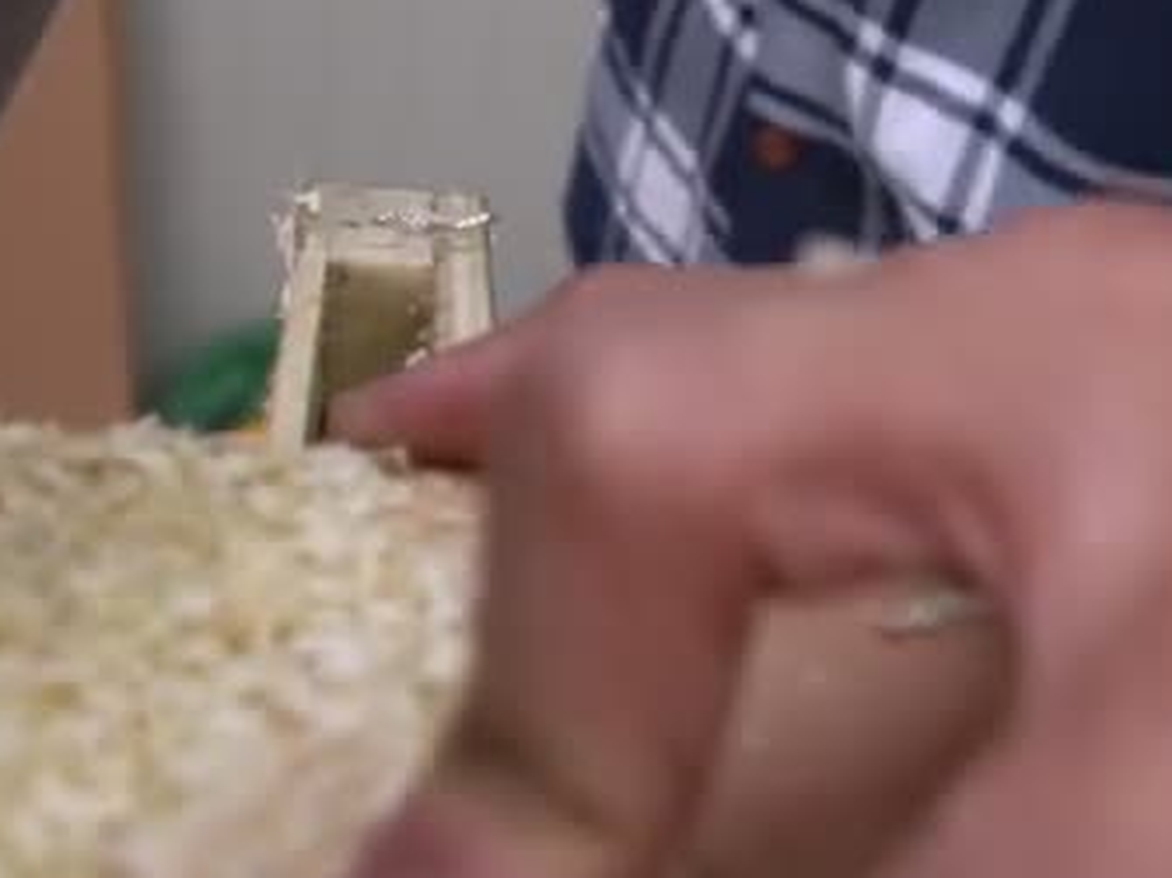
From the image, the width of the wooden workpiece located at (372, 292) is estimated at 3.5 cm.
